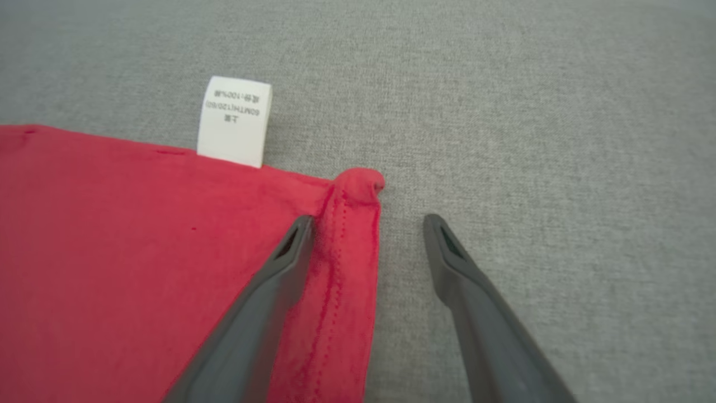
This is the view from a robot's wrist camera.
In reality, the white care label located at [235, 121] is 26 millimeters wide.
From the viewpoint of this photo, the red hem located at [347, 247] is 95 millimeters away.
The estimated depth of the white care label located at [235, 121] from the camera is 106 millimeters.
